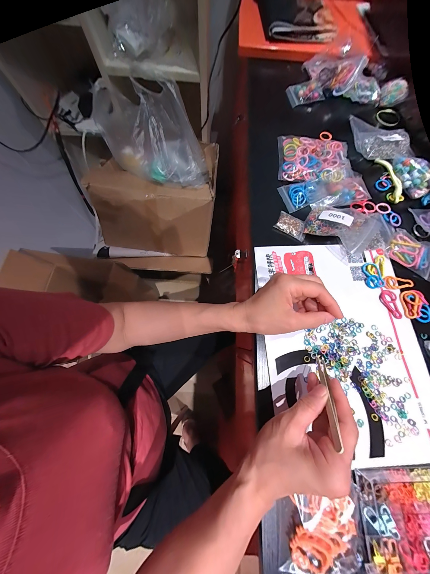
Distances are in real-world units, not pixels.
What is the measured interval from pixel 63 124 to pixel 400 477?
1.239 m

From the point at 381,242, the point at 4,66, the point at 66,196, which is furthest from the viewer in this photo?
the point at 66,196

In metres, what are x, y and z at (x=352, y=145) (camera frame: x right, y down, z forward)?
(0.291, -0.299, 0.397)

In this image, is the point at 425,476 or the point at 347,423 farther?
the point at 425,476

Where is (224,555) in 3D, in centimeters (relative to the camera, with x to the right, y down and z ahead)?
(0.9, 26.5, 18.6)

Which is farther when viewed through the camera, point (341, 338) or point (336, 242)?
point (336, 242)

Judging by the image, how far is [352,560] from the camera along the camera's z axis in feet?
0.705

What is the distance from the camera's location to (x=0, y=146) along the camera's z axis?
0.571m

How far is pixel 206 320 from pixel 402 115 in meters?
0.624

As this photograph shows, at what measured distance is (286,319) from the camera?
234 mm

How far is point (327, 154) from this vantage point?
38.1 centimetres

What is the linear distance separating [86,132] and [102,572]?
3.402ft

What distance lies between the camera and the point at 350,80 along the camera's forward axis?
16.15 inches

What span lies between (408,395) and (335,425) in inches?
6.99

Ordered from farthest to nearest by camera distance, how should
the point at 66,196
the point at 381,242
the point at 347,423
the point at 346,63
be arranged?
the point at 66,196 → the point at 346,63 → the point at 381,242 → the point at 347,423

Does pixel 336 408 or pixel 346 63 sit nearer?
pixel 336 408

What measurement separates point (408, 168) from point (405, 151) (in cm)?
6.6

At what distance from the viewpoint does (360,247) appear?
318 millimetres

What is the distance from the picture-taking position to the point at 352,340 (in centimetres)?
29.3

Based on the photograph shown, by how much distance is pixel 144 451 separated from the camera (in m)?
0.346

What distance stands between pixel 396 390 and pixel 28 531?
0.433 metres

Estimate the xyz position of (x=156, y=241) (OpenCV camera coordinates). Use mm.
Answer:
(-244, -189, 781)

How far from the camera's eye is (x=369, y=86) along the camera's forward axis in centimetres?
42.6
